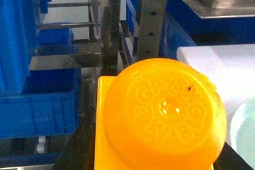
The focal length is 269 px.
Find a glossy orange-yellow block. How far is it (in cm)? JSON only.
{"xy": [161, 121], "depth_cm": 6.3}
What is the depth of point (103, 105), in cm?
7.5
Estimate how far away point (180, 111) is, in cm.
6.4
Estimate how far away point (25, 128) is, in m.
0.841
